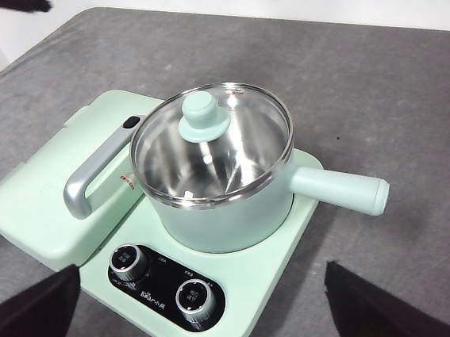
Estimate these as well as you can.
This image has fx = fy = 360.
Need the left-right offset of the lid seen at <209, 148> wrt the fingertips. Use centimetres.
Answer:
right: 0.5
I need the approach-axis distance from the fingertips to the lid seen at <209, 148>. Use centimetres. Digits only.
Answer:
20.9
